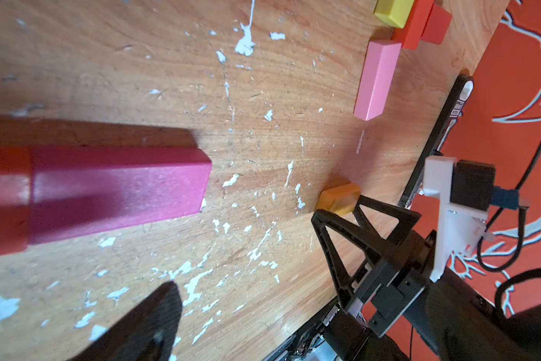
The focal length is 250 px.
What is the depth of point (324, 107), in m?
0.19
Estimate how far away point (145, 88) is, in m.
0.10
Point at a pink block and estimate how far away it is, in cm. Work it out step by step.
Pixel: (100, 188)
Edges: (120, 147), (120, 227)
Size in pixels = 227 - 147 = 80 px
Actual size: about 3.0 cm
Distance from the camera = focal length * actual size / size in pixels = 250 * 3.0 / 80 = 9.4 cm
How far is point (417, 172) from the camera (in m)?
0.48
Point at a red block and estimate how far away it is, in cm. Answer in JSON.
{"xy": [409, 33], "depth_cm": 21.2}
